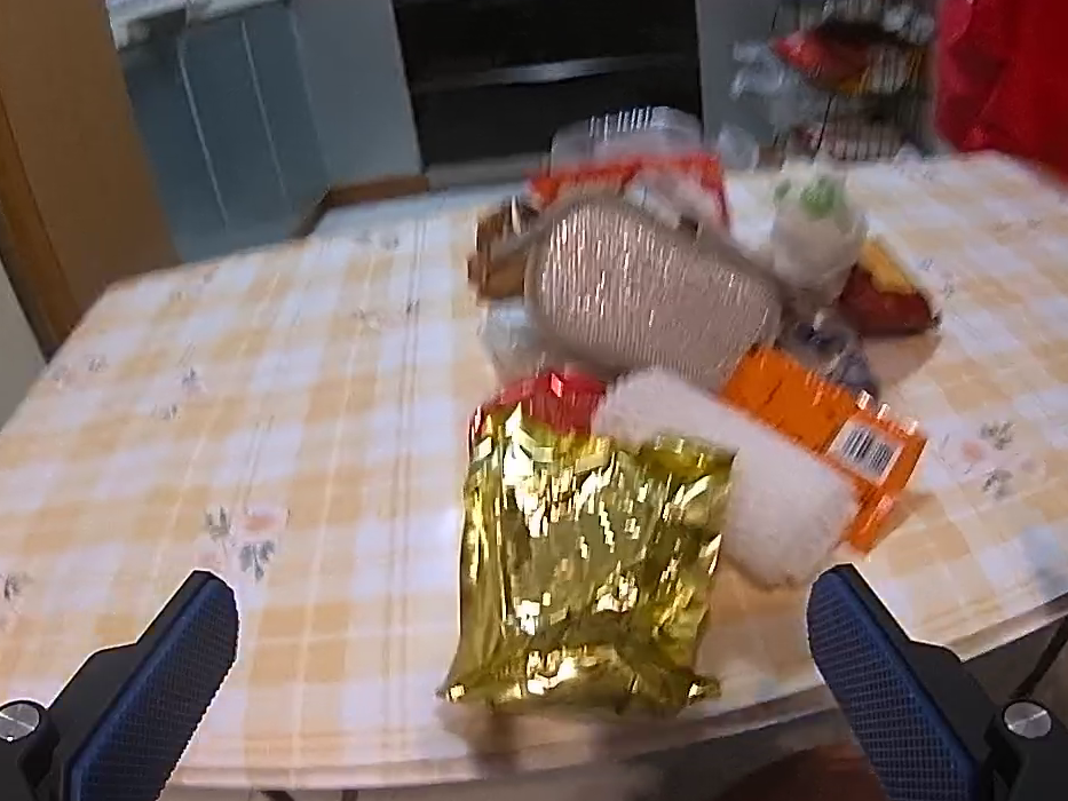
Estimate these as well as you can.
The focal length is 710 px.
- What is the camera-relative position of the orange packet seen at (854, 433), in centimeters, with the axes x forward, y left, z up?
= (34.9, -18.2, -3.4)
